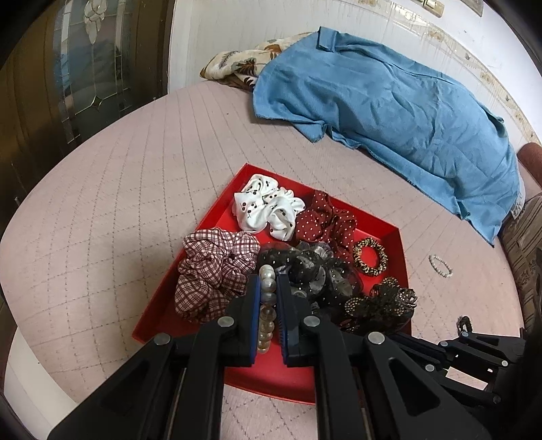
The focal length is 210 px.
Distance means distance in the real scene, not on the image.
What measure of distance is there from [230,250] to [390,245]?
223 mm

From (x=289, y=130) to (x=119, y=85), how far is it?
76.8 cm

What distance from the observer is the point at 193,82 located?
0.84m

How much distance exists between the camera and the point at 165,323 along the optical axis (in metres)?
0.15

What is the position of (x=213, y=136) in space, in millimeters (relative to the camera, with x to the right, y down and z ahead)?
(-108, -177, 368)

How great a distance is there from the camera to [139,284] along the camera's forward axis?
166 millimetres

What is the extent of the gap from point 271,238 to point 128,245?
0.530 feet

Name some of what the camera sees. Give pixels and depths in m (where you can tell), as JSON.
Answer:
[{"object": "large pearl bracelet", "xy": [266, 304]}, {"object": "red tray", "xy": [400, 264], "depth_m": 0.226}, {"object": "small pearl bracelet", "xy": [440, 266]}, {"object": "brown cushion", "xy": [528, 237]}, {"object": "blue garment", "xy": [389, 101], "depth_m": 0.417}, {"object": "floral cloth", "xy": [236, 64], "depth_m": 0.497}]

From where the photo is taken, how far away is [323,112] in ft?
1.52

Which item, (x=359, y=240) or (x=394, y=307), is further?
(x=359, y=240)

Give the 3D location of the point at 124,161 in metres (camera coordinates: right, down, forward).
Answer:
(-0.244, -0.110, 0.276)

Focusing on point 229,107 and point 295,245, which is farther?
point 229,107

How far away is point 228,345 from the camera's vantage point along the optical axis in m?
0.07

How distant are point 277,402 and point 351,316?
3.83 inches

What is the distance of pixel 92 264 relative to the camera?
163 mm

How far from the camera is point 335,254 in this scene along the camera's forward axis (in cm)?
21.0

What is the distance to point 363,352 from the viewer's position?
6.2cm

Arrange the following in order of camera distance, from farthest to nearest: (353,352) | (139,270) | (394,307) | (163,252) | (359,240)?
(359,240) > (163,252) > (139,270) > (394,307) > (353,352)
